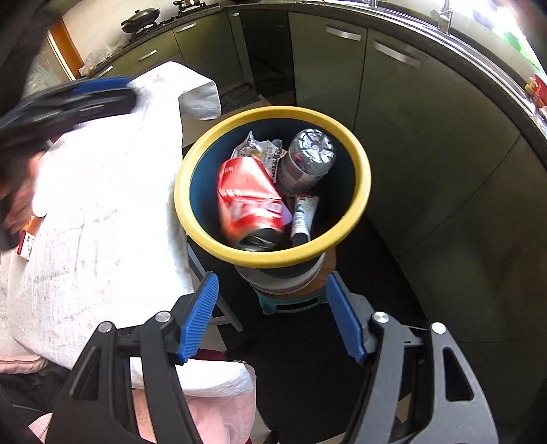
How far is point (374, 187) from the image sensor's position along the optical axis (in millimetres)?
656

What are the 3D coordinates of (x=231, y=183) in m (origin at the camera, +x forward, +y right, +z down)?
(0.227, -0.044, -0.045)

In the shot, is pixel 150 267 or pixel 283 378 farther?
pixel 283 378

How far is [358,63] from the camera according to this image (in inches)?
15.65

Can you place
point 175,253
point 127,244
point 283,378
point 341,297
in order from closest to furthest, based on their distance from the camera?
point 341,297 → point 127,244 → point 175,253 → point 283,378

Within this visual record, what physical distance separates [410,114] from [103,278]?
1.970 ft

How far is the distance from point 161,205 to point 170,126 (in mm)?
139

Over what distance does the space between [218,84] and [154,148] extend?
1563 millimetres

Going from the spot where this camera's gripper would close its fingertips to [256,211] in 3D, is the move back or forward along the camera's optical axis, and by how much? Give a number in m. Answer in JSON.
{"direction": "forward", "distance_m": 0.082}

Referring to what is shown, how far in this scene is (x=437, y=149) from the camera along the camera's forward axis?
32.9 centimetres

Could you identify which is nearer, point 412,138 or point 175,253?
point 175,253

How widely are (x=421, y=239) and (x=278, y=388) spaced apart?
2.375 feet

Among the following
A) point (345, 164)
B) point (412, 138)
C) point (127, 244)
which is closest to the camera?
point (127, 244)

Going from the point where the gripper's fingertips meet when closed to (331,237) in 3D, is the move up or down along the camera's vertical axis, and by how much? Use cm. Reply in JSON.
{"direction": "up", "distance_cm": 2.5}

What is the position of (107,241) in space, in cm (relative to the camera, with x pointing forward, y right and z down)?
(16.2, -16.3, 1.8)

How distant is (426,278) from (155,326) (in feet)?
2.481

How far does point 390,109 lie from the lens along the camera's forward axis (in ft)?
1.319

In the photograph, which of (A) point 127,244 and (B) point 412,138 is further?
(B) point 412,138

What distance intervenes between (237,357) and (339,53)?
1.095 metres

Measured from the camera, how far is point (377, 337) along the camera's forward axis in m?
0.065

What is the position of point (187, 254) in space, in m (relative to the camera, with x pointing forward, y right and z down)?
(0.243, -0.103, 0.037)

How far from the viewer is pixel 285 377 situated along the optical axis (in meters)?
0.636

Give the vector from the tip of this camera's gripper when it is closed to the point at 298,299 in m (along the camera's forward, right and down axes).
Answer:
(0.386, 0.069, 0.156)

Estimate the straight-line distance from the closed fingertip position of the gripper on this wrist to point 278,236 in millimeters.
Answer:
88

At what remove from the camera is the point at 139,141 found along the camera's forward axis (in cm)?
21.8

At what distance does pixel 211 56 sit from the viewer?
1.134m

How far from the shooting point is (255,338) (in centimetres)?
71.8
